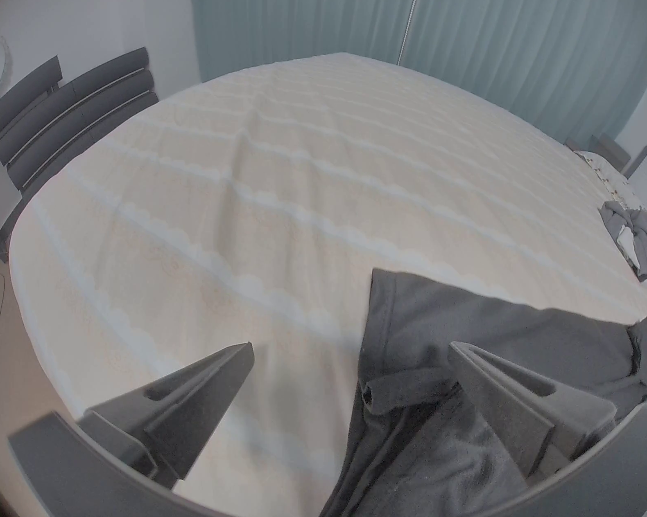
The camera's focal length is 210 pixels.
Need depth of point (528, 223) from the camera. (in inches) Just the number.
8.1
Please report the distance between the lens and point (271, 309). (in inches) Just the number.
5.4
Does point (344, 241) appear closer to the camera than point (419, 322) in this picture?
no
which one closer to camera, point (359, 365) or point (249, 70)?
point (359, 365)
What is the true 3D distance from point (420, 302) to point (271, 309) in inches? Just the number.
4.0
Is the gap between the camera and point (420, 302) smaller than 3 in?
no
